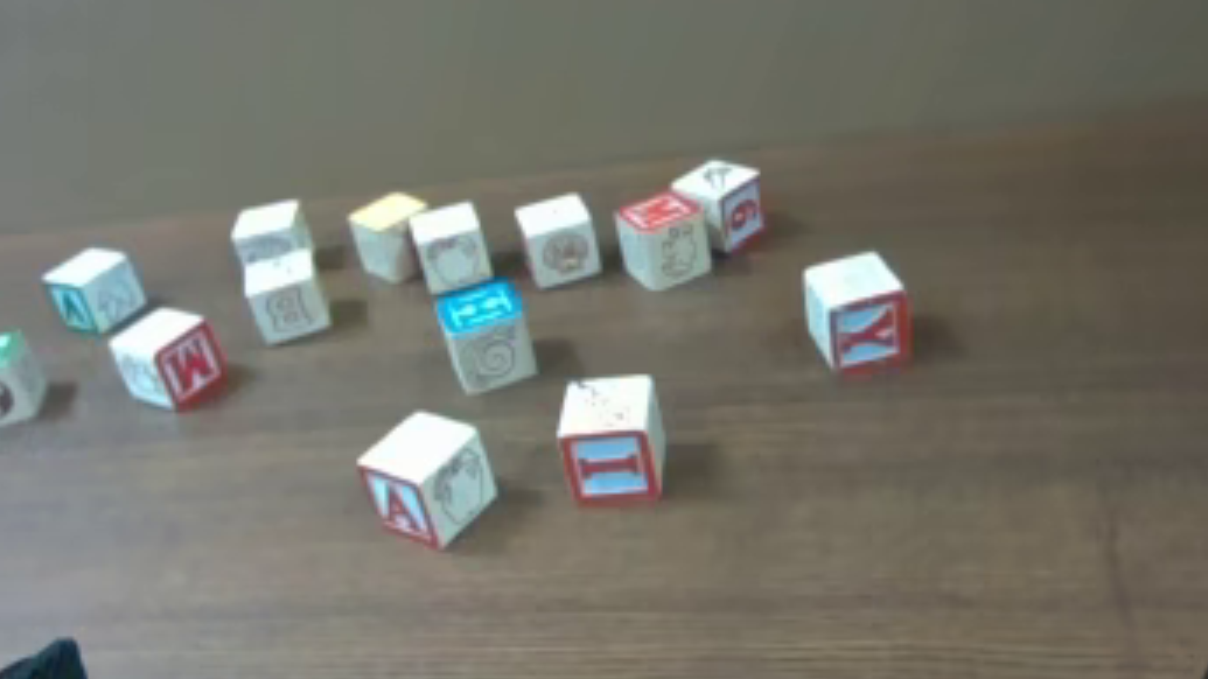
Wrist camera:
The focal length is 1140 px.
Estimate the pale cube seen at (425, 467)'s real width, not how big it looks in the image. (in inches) 1.8 inches
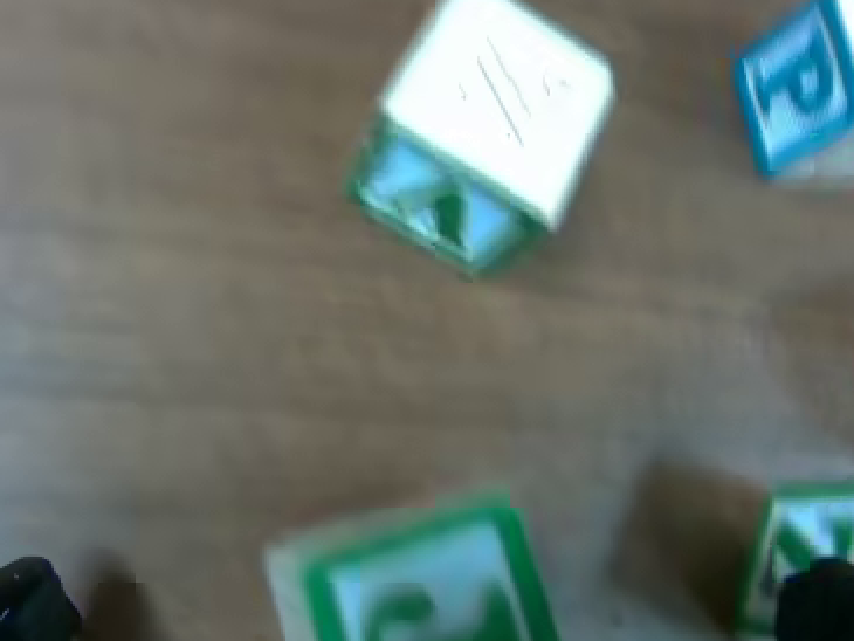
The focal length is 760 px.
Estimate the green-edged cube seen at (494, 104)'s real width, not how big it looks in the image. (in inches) 1.2 inches
